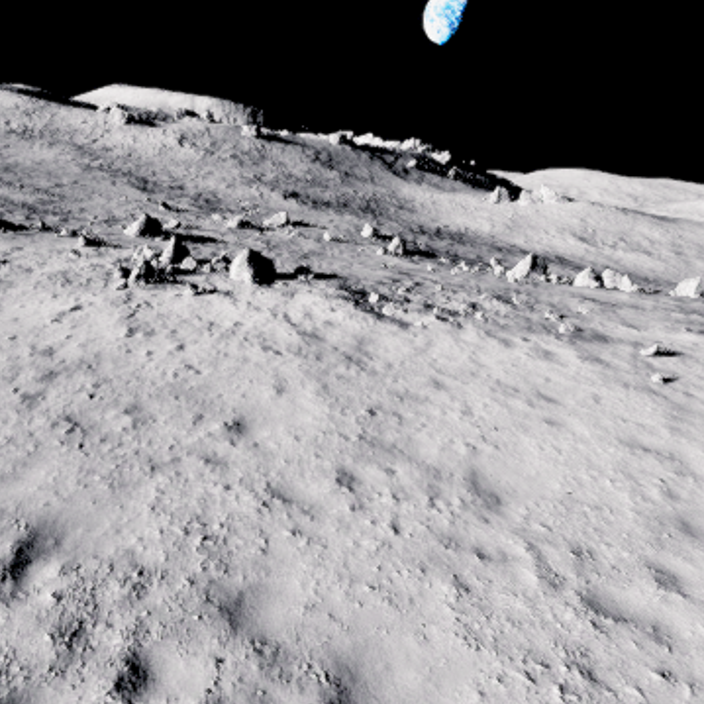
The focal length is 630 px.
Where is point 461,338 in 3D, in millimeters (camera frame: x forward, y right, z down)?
(16009, 2755, -354)

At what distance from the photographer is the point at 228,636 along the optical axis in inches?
242

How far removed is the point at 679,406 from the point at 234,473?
8.38 metres

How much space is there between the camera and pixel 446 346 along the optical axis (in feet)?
50.2

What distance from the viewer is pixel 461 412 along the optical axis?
11.4 meters

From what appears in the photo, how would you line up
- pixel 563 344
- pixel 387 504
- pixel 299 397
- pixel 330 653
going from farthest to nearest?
1. pixel 563 344
2. pixel 299 397
3. pixel 387 504
4. pixel 330 653

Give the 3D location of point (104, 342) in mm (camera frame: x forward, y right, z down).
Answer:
(14062, -5636, -226)

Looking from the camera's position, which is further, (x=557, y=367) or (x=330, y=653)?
(x=557, y=367)

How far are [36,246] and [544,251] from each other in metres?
51.5

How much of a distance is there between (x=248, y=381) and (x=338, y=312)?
6.21 m

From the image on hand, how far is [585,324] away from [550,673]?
42.9 ft

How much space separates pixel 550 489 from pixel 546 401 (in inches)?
129

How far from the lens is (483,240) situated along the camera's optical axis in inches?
2647

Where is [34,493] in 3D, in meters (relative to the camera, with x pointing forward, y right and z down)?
(8.13, -4.19, 1.85)

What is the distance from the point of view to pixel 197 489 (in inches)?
336

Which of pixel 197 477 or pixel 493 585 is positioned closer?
pixel 493 585

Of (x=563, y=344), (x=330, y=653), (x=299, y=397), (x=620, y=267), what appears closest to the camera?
(x=330, y=653)

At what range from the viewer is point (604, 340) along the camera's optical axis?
16067mm

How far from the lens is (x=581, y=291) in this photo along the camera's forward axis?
25257 millimetres

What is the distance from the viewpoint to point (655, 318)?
18.5m

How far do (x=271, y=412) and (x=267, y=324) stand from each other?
5.73 meters

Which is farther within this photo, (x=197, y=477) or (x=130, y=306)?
(x=130, y=306)

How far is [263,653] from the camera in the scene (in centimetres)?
600
